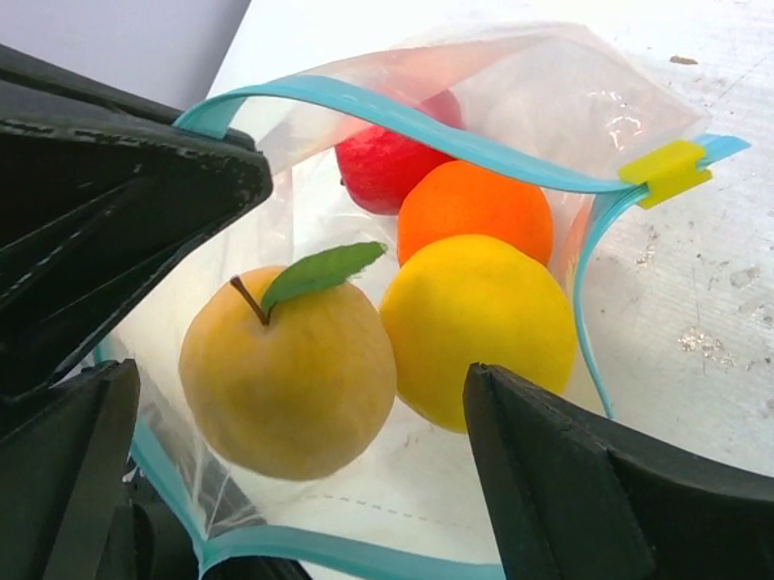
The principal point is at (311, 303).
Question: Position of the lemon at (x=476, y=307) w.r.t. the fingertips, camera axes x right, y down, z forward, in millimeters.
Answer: (59, -17, 44)

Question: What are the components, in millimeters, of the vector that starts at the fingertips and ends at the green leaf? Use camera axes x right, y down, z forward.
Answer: (9, -30, 41)

